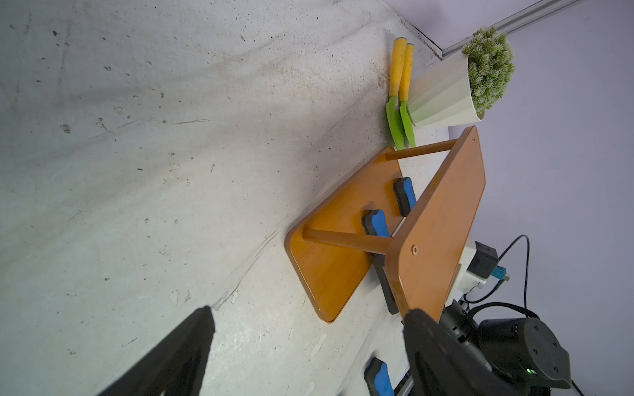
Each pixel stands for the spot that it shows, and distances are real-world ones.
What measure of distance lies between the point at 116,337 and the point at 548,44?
92.3 centimetres

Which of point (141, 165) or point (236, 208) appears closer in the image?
point (141, 165)

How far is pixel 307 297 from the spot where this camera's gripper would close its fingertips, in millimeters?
207

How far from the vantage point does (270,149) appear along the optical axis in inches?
10.43

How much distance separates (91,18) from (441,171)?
12.96 inches

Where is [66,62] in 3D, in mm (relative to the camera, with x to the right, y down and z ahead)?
(-175, -89, 158)

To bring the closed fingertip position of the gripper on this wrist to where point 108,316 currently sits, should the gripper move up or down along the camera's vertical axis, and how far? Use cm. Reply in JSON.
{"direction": "down", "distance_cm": 3.5}

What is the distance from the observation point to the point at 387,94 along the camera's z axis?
1.480 ft

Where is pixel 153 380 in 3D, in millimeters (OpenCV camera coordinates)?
(-43, 47, 60)

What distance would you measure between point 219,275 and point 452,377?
20.4cm

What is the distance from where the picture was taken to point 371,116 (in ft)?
1.343

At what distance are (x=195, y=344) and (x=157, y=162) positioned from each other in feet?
0.530

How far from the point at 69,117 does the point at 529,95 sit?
0.857 m

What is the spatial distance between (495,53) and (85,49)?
56.1 cm

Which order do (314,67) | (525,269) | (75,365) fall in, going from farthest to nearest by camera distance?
(525,269) → (314,67) → (75,365)

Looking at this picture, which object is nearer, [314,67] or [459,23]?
[314,67]

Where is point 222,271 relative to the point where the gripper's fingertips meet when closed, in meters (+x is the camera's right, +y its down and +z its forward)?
(-0.089, 0.020, 0.126)

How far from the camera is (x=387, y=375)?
1.192 feet

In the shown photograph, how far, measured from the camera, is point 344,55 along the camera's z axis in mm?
367

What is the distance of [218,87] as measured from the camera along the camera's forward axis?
0.229 meters

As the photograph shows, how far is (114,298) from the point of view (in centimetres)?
16.8

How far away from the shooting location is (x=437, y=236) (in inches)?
8.32

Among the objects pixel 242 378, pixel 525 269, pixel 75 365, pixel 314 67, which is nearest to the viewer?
pixel 75 365

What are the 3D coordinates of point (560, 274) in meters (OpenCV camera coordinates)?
(0.612, 0.181, 0.546)

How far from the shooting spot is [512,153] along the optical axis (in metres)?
0.599

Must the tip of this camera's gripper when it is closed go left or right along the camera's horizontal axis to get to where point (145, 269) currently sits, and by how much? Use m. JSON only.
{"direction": "left", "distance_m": 0.136}

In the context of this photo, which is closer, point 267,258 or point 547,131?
point 267,258
